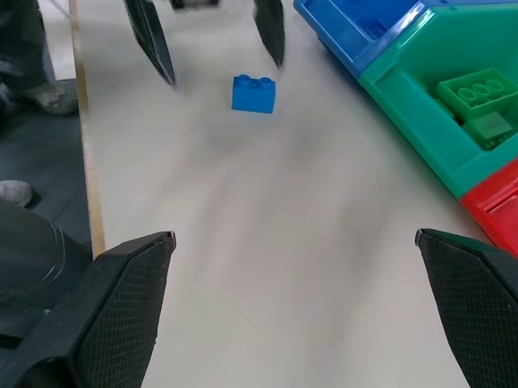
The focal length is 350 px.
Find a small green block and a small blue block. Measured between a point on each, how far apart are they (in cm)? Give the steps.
Small green block: pixel (484, 92), depth: about 27.2 cm
Small blue block: pixel (253, 95), depth: about 25.5 cm
Offset across the image: about 17.8 cm
Depth offset = 27.2 - 25.5 = 1.7 cm
Distance = sqrt(offset across the image^2 + depth offset^2) = sqrt(17.8^2 + 1.7^2) = 17.9 cm
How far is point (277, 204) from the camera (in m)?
0.224
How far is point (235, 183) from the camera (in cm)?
23.1
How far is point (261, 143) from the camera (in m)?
0.256
